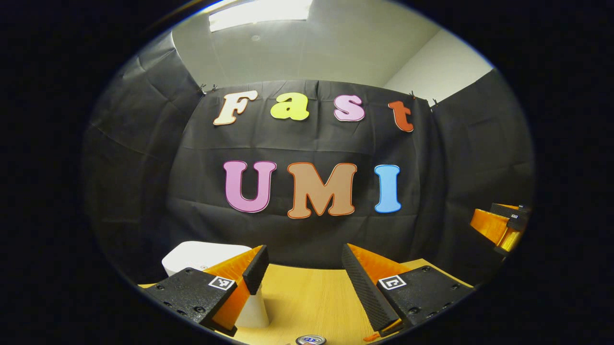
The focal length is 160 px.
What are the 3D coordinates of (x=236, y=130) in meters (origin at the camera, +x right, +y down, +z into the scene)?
(-0.406, -0.287, 0.771)

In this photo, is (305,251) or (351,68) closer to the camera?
(305,251)

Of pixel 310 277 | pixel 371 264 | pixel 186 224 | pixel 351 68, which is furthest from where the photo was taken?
pixel 351 68

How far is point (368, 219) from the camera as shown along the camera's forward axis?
67.3cm

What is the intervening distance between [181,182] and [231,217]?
0.421 meters

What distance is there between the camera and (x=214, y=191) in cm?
72.2

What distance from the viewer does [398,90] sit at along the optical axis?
1.139 m

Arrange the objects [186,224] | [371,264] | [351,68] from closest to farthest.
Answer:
1. [371,264]
2. [186,224]
3. [351,68]

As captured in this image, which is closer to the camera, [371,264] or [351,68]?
[371,264]

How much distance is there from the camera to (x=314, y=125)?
2.499 ft

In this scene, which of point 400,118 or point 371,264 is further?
point 400,118

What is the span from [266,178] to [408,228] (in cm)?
77.2

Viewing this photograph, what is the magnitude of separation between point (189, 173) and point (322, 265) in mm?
959

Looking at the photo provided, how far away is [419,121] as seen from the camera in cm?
61.8

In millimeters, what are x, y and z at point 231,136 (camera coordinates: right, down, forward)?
(-431, -244, 766)

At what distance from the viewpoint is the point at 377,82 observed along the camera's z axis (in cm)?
147.1

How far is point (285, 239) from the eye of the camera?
2.247 ft

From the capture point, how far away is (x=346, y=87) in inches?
30.70

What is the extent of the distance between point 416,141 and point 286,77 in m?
1.851

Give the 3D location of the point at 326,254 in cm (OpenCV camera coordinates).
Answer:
(10.2, 46.6, 67.1)

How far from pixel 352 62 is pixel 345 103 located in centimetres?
118.0

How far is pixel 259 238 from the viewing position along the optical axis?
0.688 metres

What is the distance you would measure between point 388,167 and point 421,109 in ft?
1.556
